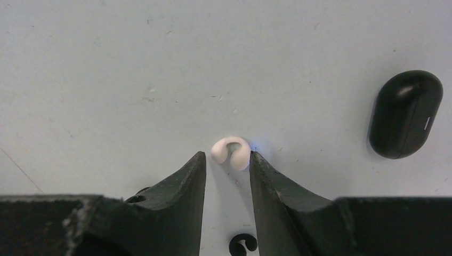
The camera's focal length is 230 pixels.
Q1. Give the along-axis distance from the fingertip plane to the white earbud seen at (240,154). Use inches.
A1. approximately 0.4 inches

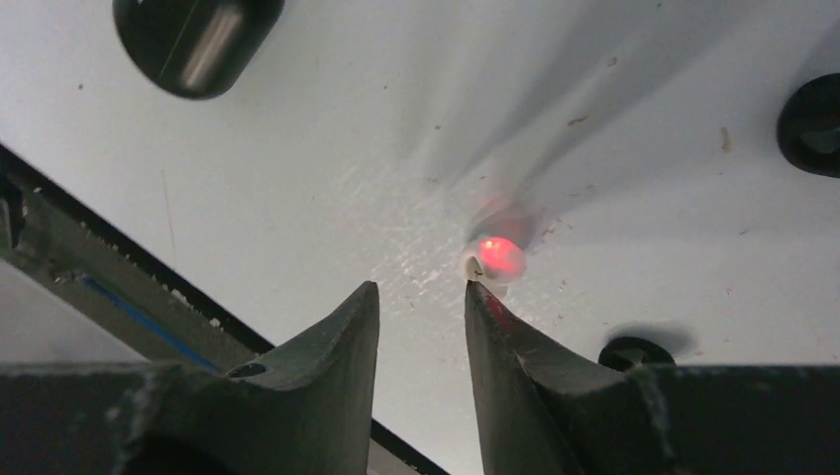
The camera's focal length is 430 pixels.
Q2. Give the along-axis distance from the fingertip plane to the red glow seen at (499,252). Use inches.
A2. approximately 0.5 inches

